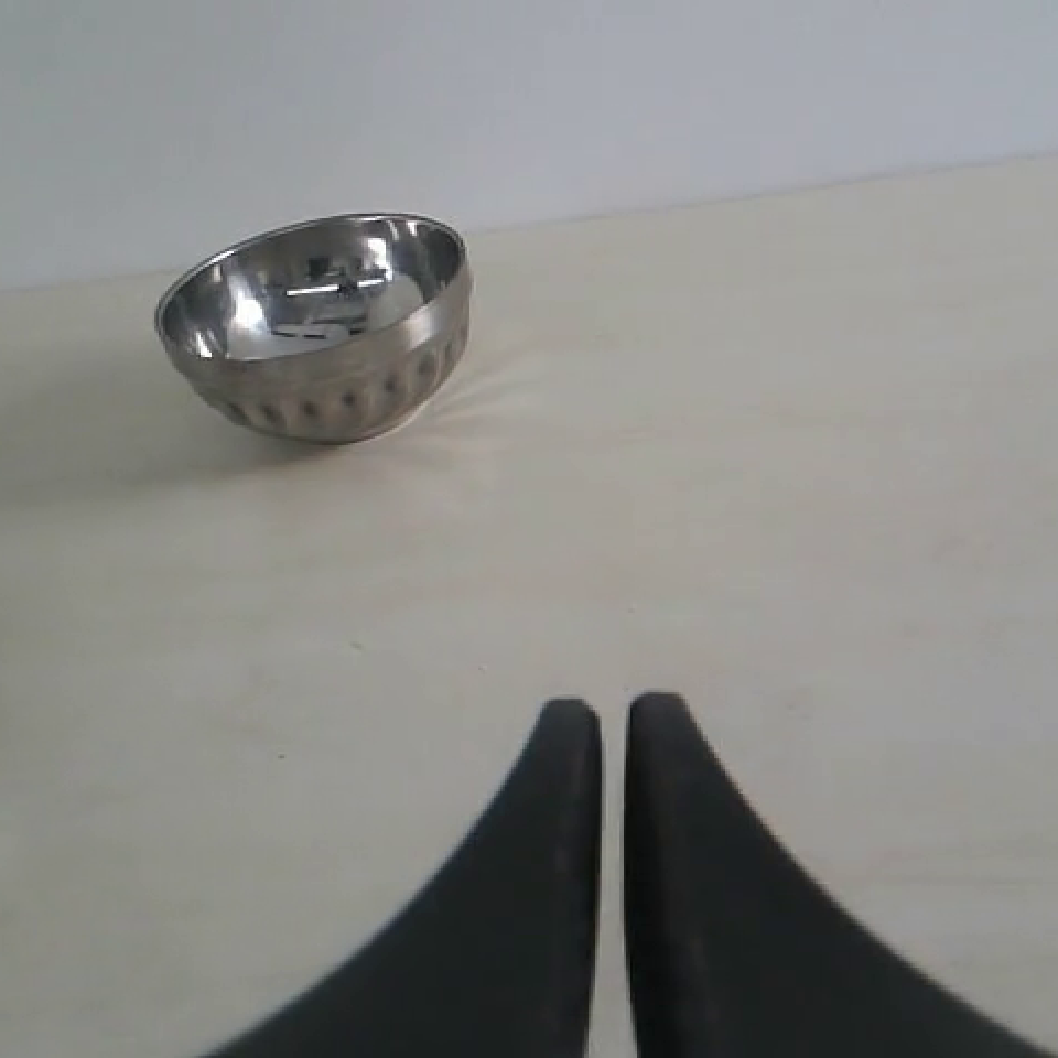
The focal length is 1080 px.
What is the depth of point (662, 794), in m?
0.092
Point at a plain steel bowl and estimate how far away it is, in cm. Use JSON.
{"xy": [371, 307], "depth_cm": 51.1}
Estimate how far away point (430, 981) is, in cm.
6.6
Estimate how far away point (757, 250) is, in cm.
60.7
